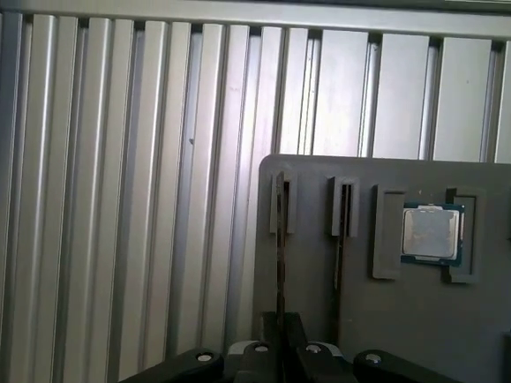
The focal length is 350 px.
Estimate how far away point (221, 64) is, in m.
0.233
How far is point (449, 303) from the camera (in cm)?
21.9
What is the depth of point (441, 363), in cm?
22.0
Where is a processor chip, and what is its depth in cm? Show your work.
Location: (432, 240)
Opposite edges: (402, 232), (461, 235)
Size in the image = sqrt((461 - 402)^2 + (235 - 232)^2) = 59 px
Actual size ≈ 3.4 cm
Depth = focal length * actual size / size in the image = 350 * 3.4 / 59 = 20.2 cm
